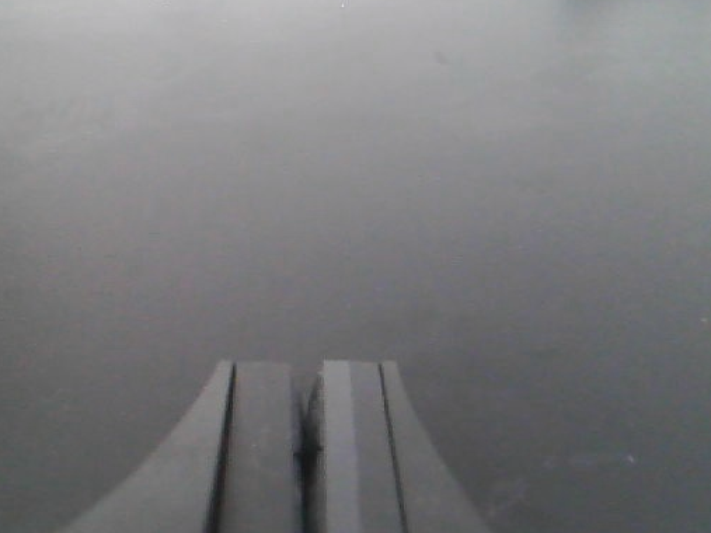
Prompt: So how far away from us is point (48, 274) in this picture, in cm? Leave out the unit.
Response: 36.3

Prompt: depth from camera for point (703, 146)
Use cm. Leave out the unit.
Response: 44.7

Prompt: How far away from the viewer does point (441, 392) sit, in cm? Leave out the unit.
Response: 28.9

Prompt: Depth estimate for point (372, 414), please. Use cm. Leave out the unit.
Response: 10.1

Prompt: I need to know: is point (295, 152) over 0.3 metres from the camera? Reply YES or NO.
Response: YES

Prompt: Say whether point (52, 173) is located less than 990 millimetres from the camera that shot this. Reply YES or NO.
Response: YES

